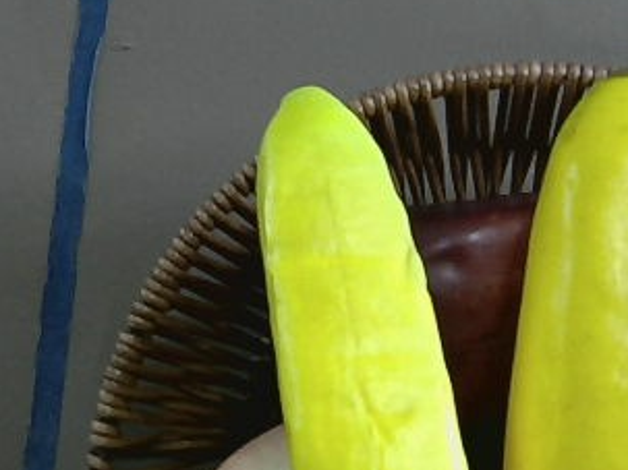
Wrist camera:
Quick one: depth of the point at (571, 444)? Maybe 19.1 centimetres.
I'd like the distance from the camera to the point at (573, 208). 20.4 centimetres, roughly.
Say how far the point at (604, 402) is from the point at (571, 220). It's about 3.7 centimetres.
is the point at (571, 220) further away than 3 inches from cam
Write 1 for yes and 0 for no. 1
